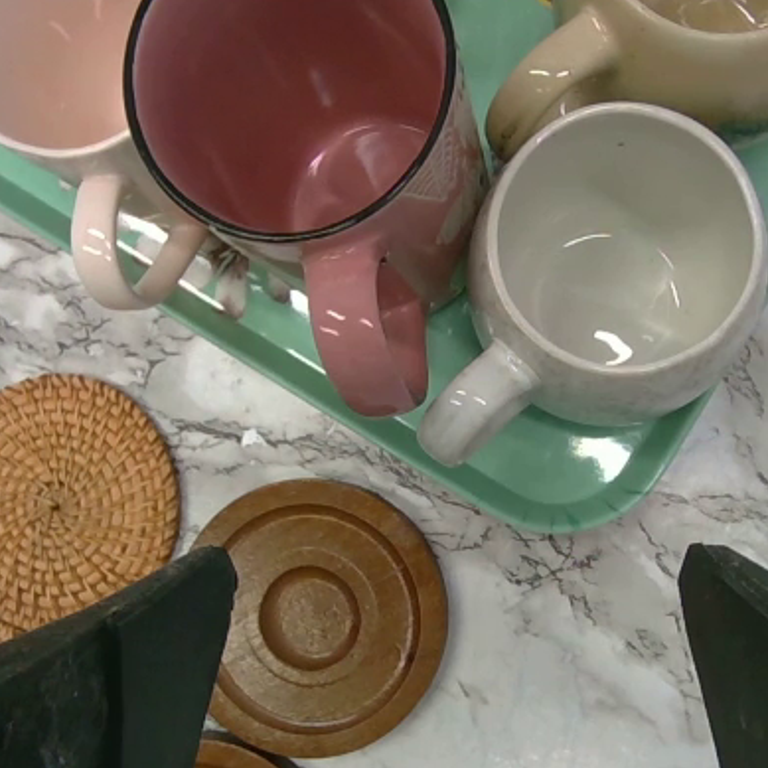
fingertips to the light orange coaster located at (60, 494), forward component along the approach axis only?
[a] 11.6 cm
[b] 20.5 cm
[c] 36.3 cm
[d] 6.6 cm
a
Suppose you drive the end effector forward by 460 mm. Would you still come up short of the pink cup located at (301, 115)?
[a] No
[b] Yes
a
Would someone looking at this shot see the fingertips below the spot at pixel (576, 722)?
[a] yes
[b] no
b
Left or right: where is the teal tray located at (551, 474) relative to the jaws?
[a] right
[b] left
a
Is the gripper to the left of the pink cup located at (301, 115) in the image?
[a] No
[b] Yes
a
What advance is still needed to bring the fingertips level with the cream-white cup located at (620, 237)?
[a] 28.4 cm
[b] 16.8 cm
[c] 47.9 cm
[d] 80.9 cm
b
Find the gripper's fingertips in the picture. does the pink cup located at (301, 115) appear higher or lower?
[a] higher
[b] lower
a
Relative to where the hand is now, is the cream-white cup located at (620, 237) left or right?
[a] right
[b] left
a
